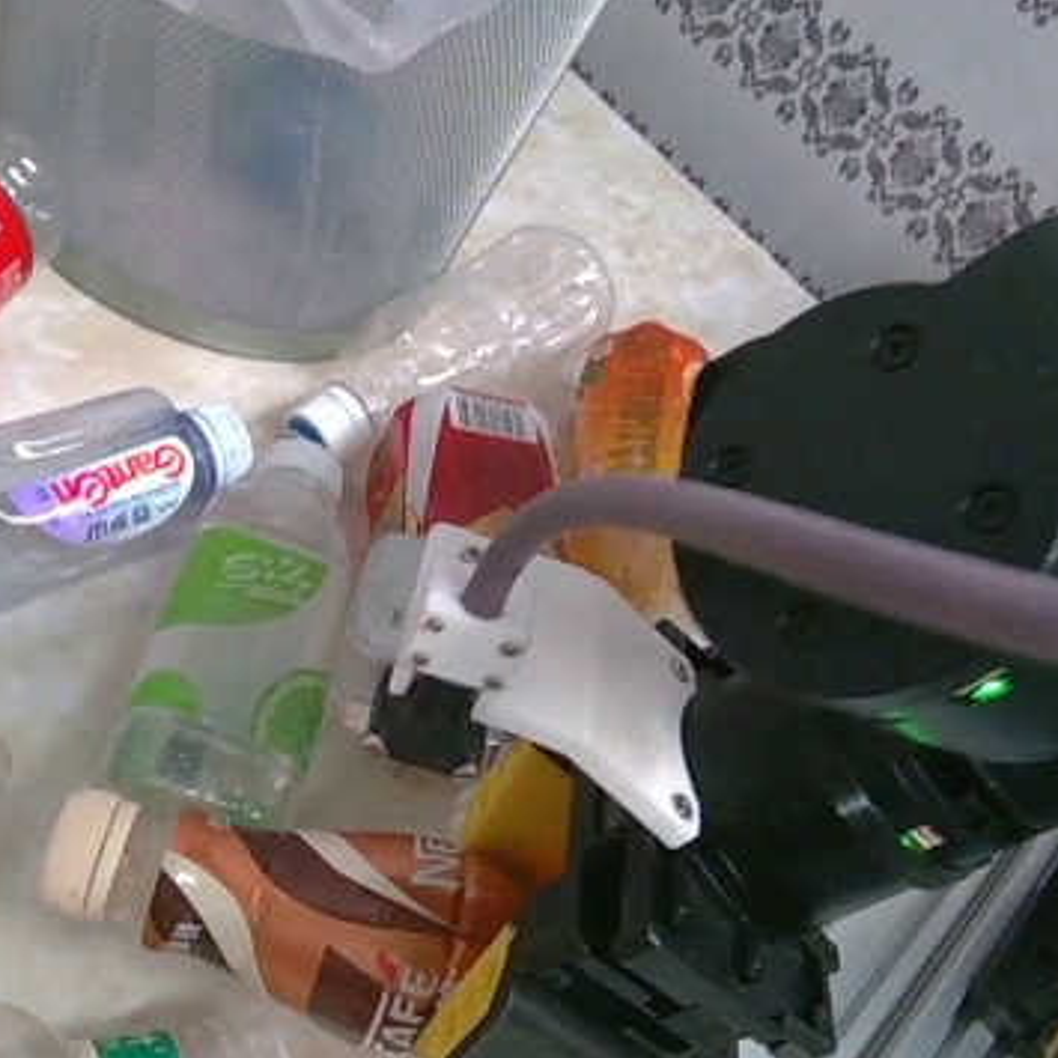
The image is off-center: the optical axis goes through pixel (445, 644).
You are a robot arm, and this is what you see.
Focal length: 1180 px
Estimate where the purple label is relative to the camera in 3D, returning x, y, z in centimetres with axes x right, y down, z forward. (-10.3, -4.9, 37.1)
